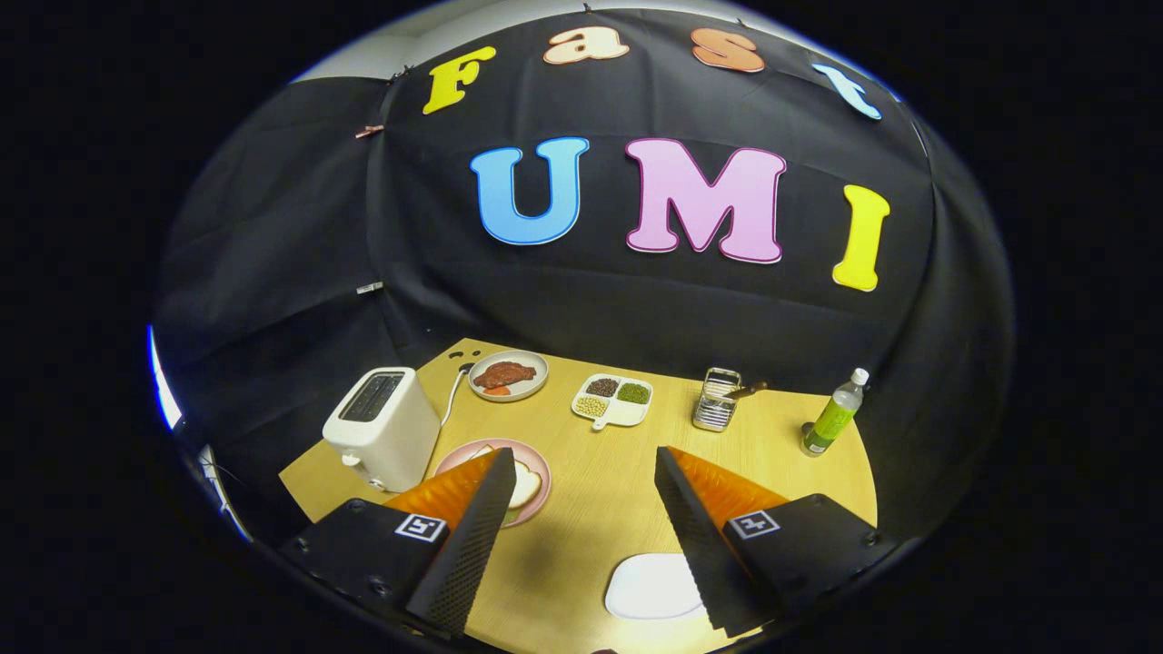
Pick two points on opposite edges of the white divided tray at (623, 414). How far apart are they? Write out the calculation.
Real span ≈ 15.7 cm
Edge pixels: (574, 396), (647, 411)
Span in pixels = √((647 − 574)² + (411 − 396)²) = 75 px
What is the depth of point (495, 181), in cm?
63.4
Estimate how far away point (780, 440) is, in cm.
46.4
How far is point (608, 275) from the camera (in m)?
0.684
